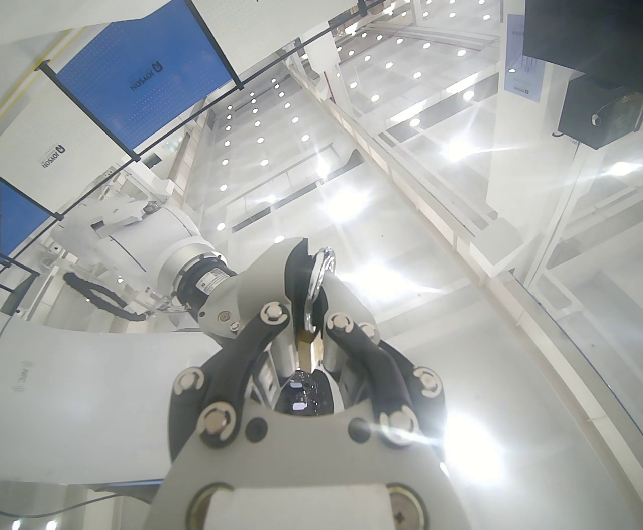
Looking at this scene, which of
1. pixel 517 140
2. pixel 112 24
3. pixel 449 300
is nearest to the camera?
pixel 112 24

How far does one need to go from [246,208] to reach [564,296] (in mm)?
8507

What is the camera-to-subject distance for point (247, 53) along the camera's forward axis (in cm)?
230.5

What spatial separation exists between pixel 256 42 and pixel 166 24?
837 mm

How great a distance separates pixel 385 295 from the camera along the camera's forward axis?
5814 mm

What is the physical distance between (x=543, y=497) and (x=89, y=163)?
804.6 cm

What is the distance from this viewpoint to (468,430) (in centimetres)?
402.6

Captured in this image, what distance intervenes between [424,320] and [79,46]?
6652mm

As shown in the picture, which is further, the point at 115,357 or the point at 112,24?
the point at 112,24

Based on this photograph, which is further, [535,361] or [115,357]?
[535,361]

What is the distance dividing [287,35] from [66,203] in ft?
11.216

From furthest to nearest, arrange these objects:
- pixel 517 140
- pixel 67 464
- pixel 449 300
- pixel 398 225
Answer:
1. pixel 398 225
2. pixel 449 300
3. pixel 517 140
4. pixel 67 464

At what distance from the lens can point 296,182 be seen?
8.070m

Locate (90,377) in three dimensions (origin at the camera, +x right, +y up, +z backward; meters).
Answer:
(-0.330, -0.168, -0.336)

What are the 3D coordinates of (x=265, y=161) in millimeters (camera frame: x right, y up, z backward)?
(-1701, 3811, -8782)

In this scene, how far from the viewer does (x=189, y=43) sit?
2.149 metres

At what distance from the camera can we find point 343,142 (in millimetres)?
8116

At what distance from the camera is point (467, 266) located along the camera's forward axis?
219.63 inches

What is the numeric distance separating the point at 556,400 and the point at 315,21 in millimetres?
6567

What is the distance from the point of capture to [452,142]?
5899mm

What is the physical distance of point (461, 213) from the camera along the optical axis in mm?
5579

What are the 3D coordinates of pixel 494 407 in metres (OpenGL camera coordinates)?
(3.268, -2.557, -4.088)
